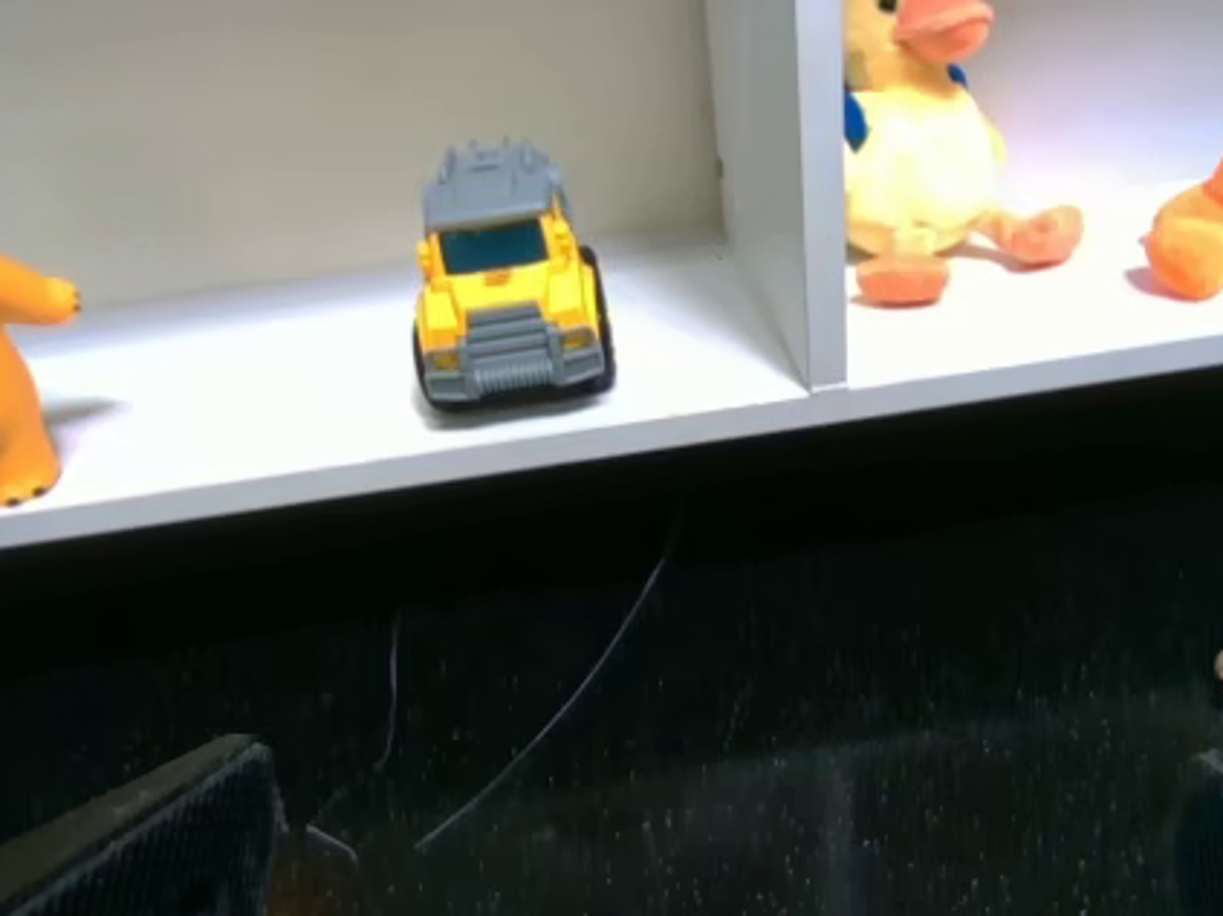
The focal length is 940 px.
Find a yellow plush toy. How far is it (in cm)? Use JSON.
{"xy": [923, 148], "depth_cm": 34.9}
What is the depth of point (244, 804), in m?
0.09
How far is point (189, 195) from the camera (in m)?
0.43
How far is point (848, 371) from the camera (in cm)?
30.7
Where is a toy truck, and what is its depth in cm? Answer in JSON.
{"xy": [510, 336], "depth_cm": 28.8}
